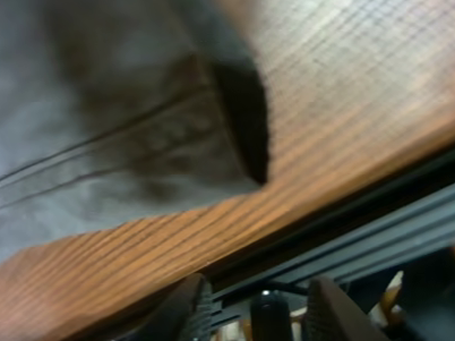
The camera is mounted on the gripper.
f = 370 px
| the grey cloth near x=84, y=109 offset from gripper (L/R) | Left: 5.3 centimeters |
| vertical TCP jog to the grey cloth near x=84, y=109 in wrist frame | Up: 3.8 centimeters |
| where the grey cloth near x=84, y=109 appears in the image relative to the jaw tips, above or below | Above |
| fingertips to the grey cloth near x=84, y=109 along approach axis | 3.6 centimeters |
